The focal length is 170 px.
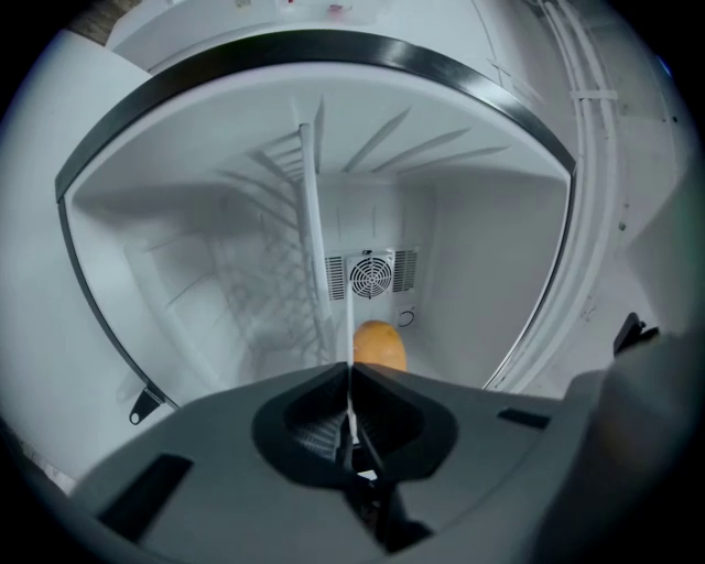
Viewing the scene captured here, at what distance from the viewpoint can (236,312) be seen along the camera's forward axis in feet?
0.832

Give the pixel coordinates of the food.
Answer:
(379, 344)

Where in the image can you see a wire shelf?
[280, 248]

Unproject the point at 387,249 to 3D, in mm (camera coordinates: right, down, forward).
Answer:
(63, -58, 288)

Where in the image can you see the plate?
[350, 331]

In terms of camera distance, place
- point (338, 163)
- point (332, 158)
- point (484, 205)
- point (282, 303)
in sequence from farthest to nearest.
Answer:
point (282, 303), point (484, 205), point (338, 163), point (332, 158)

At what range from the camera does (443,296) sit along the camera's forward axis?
11.52 inches

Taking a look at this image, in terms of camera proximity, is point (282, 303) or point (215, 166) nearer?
point (215, 166)

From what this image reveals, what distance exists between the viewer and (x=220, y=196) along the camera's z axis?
0.190 m

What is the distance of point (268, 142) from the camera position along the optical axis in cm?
7.9

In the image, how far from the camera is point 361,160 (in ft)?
0.479

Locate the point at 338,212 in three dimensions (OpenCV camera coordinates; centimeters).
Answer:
(-2.0, -10.9, 24.5)

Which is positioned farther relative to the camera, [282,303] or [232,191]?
[282,303]

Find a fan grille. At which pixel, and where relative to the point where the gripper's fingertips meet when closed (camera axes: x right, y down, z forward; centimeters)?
(372, 273), offset (3.0, -6.8, 18.6)

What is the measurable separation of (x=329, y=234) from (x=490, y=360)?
12.52 inches

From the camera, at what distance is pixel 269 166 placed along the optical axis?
0.129m

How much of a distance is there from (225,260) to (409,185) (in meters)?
0.323

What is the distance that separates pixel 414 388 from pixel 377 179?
0.862 feet

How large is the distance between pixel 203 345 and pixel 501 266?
1.288ft

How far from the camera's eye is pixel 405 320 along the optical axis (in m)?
0.372

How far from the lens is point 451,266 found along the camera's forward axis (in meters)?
0.264
